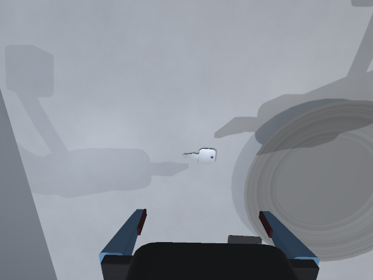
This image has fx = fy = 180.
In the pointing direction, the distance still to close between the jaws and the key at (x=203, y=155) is 11.2 cm.
